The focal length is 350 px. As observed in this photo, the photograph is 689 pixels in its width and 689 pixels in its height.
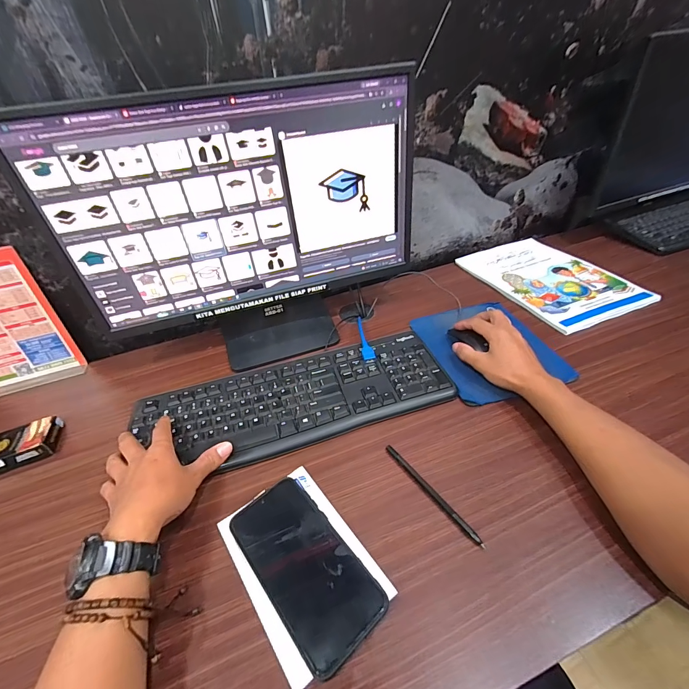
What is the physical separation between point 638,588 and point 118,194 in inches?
26.78

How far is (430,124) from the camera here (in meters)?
0.624

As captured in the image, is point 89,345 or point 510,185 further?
point 510,185

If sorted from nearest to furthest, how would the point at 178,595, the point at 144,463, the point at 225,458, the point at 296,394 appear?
the point at 178,595
the point at 144,463
the point at 225,458
the point at 296,394

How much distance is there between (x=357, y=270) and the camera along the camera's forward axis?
23.37 inches

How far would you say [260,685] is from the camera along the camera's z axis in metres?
0.271

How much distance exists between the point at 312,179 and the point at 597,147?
2.362 feet

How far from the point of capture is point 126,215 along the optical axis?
17.42 inches

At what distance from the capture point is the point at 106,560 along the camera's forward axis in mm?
271

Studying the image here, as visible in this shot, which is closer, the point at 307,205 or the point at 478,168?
the point at 307,205

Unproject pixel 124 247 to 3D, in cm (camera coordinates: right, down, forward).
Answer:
(-29.4, -12.9, 46.2)

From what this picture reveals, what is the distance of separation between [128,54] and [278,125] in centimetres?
20.9

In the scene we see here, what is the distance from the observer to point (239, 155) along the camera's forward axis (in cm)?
44.5

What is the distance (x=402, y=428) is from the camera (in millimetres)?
440

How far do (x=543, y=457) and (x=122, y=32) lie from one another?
2.358 feet

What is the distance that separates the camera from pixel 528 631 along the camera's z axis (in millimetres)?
286

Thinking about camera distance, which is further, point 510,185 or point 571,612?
point 510,185

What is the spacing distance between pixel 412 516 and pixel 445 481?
0.055 metres

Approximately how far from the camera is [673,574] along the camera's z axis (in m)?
0.286

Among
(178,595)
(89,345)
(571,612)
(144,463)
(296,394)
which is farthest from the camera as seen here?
(89,345)

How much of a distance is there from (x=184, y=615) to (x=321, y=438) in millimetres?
213

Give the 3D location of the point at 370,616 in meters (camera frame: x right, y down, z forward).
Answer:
(0.022, 0.227, 0.289)

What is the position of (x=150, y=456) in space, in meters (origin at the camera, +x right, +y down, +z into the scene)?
(-0.205, 0.118, 0.364)
